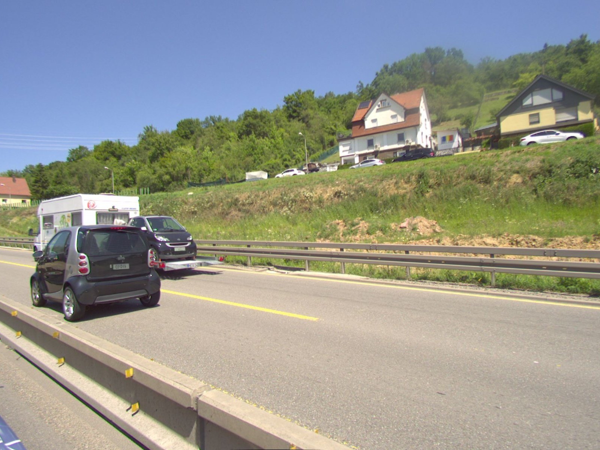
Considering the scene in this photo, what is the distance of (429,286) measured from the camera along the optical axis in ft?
28.6

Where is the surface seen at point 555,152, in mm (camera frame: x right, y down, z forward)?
(18695, -5147, 28526)

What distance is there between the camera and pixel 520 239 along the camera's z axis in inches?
534

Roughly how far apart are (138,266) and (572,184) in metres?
24.9

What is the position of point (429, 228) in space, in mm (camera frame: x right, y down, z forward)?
(6511, 186, 19232)

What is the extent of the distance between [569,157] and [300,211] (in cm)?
2046

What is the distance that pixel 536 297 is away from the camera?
24.6 feet

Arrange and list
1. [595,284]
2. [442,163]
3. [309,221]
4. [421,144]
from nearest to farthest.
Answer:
[595,284] < [309,221] < [442,163] < [421,144]

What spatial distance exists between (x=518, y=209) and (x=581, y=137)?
15.6 m

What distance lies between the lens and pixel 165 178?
69087 millimetres

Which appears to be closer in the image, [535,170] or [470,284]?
[470,284]

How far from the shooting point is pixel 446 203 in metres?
26.2

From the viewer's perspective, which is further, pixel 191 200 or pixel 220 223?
pixel 191 200

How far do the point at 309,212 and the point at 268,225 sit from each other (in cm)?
396

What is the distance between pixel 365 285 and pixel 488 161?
26962 millimetres

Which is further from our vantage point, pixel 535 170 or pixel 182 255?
pixel 535 170

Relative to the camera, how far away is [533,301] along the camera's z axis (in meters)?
7.29

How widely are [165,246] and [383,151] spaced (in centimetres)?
5434

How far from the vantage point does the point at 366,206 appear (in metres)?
30.3

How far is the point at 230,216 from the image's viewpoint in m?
38.7

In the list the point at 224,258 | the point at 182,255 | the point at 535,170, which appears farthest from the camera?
the point at 535,170

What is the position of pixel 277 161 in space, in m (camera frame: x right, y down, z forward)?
(-4.21, -11.41, 69.18)

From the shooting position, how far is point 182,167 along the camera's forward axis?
69673 millimetres
